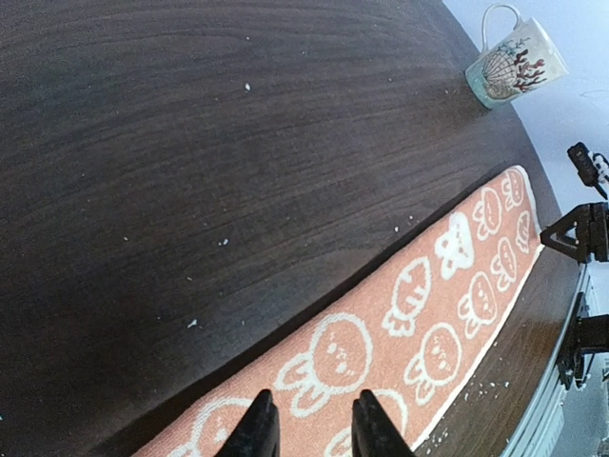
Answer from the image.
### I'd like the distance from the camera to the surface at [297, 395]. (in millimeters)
About 164mm

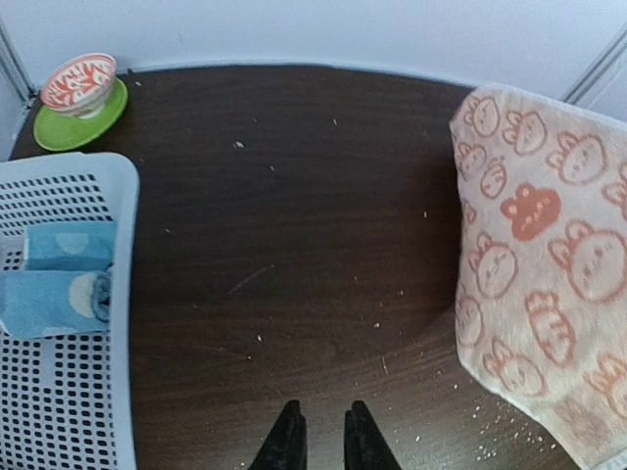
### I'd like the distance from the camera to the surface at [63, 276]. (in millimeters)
About 227mm

